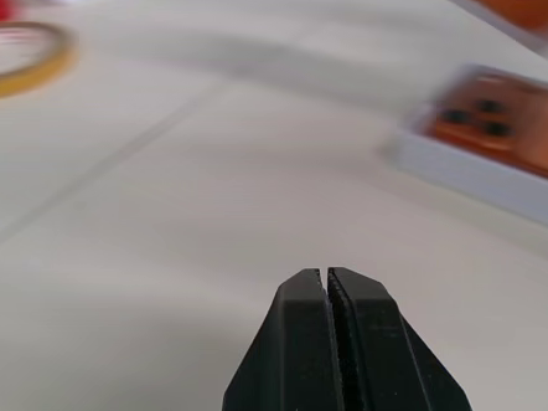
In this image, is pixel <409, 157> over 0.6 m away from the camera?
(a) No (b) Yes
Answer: (a)
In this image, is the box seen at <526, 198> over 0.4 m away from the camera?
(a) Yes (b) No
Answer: (b)
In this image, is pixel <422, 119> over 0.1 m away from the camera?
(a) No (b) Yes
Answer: (b)
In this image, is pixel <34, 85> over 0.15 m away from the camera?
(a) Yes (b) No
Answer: (a)
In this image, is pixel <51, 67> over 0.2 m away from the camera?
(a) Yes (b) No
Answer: (a)
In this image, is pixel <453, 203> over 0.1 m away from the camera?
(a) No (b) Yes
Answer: (b)
